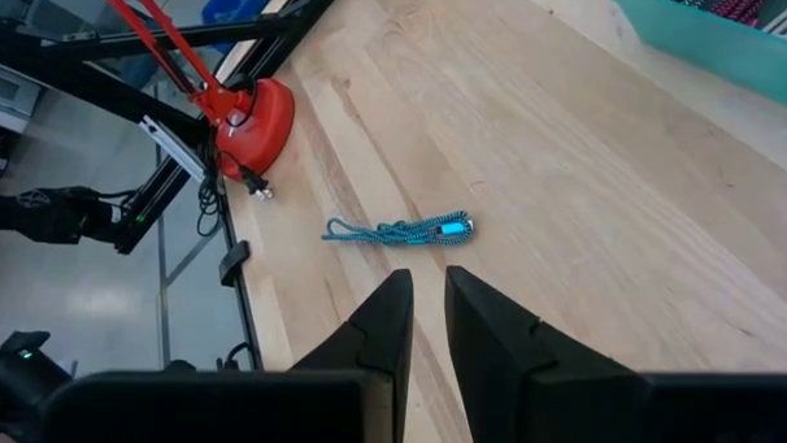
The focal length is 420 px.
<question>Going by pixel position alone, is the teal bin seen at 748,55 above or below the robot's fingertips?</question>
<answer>above</answer>
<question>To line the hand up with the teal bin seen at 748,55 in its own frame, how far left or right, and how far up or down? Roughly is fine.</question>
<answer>right: 7 inches / up: 2 inches</answer>
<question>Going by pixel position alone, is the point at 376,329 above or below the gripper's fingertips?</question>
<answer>below</answer>
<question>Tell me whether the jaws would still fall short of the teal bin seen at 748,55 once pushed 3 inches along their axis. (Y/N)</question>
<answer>Y</answer>
